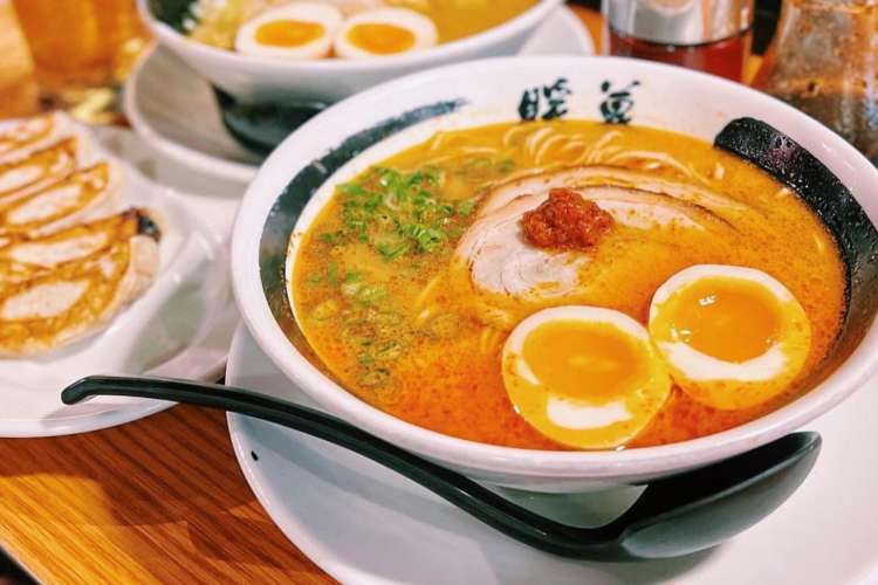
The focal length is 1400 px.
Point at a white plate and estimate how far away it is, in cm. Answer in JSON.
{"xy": [198, 112], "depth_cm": 63.3}
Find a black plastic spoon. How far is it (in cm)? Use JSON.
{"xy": [629, 535], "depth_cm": 37.4}
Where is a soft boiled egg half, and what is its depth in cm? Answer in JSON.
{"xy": [584, 376], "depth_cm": 39.9}
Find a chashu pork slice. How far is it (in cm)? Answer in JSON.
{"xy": [554, 270], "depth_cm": 43.9}
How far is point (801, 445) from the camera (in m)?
0.37
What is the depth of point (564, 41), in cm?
63.4
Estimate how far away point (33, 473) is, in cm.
45.9
